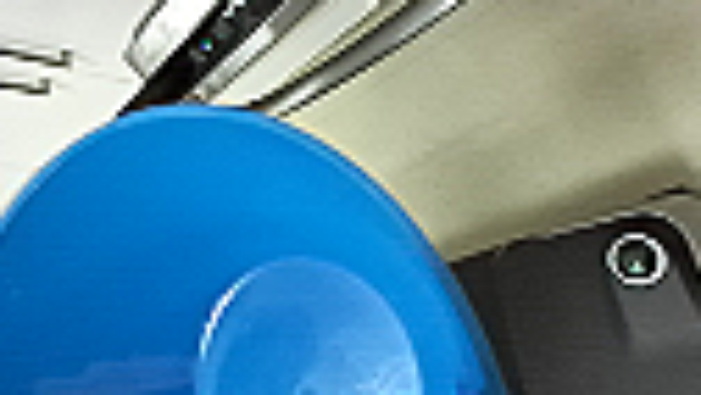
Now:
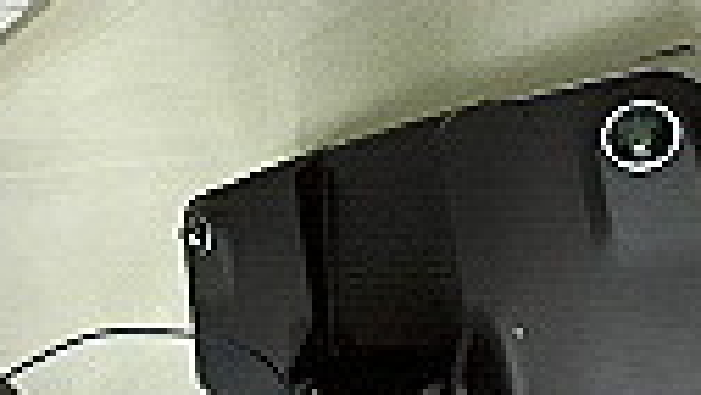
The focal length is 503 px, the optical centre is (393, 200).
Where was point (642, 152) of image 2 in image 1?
[638, 270]
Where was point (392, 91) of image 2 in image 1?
[455, 228]
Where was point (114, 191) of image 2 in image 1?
hidden
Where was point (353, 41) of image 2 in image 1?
[421, 190]
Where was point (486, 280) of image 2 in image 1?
[539, 375]
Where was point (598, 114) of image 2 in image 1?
[606, 245]
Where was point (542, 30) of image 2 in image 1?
[571, 176]
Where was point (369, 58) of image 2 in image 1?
[435, 203]
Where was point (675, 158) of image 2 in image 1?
[665, 274]
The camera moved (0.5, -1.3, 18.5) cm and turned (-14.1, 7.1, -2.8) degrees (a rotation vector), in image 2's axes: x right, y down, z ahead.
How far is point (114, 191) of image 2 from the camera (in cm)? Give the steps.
Same point in image 1: hidden, so can't triangulate
Depth ≈ 128.8 cm
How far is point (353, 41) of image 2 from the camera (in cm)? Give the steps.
Same point in image 1: (421, 190)
Lens distortion: small
Without the rotation = (421, 190) rotated by (14.1, -7.1, 2.8) degrees = (362, 63)
Shift in y = 63 − 41 = 22 px
Pixels from centre = 63 − 200 = -137 px
Depth = (focal length × move down − pixels from centre × move ahead) / shift = (503 × (-1.3) − (-137) × 18.5) / 22 = (-653.9 − (-2534.5)) / 22 = 1880.6 / 22 = 85.5 cm
